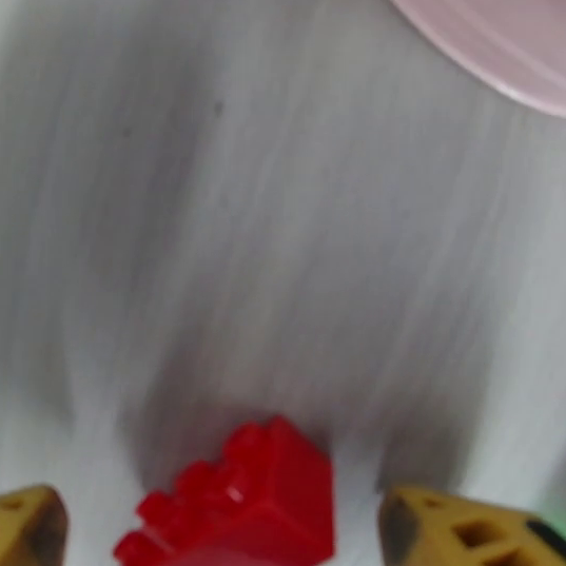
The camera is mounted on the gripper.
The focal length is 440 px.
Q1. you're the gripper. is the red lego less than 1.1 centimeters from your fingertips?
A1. nope

